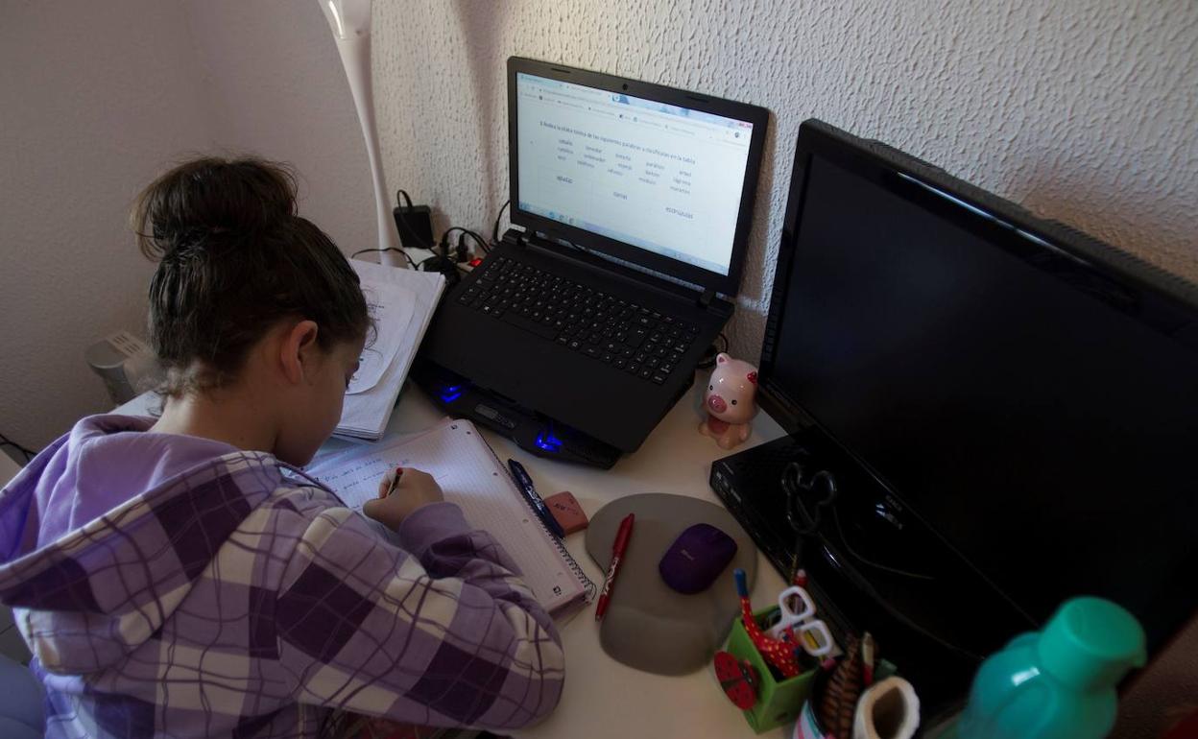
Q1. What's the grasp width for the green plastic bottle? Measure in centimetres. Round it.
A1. I'd put it at 8cm.

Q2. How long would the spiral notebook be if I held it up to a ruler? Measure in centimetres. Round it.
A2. My estimate is 29cm.

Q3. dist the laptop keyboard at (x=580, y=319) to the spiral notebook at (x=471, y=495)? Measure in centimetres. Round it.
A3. Roughly 27cm in a straight line.

